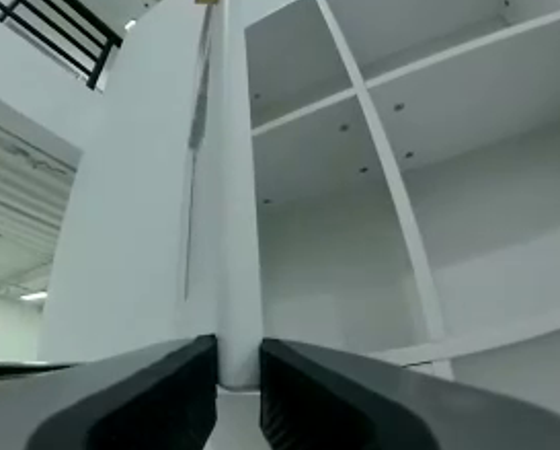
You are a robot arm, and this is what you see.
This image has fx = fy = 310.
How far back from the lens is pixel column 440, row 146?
Approximately 504 mm

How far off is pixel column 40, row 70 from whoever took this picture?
Approximately 1314 mm

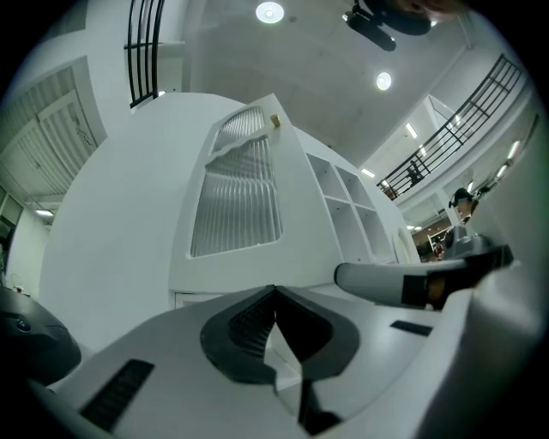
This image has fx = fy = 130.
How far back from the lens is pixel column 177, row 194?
Approximately 564 mm

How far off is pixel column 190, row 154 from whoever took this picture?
Approximately 705 mm

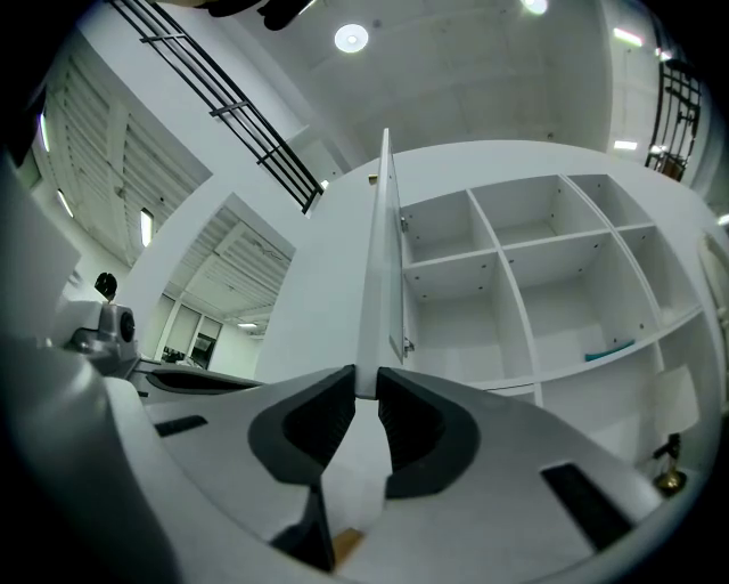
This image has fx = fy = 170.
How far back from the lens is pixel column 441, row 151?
Approximately 1351 mm

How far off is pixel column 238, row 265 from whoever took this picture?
Approximately 2438 mm

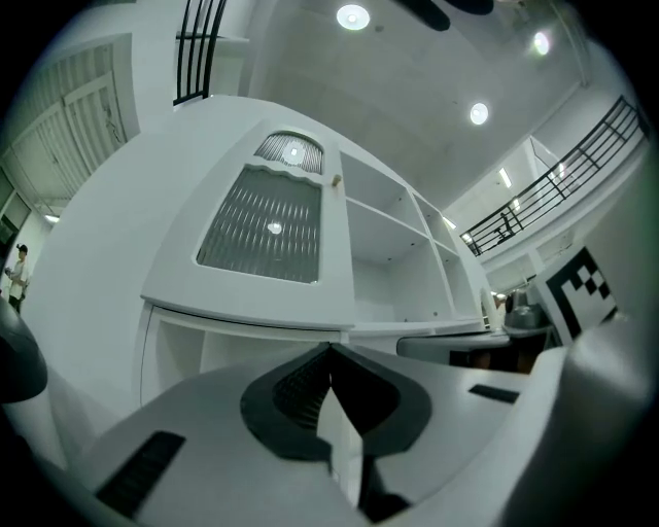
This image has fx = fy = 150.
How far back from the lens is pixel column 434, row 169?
Approximately 3874 mm

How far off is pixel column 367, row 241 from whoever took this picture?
Approximately 544 mm

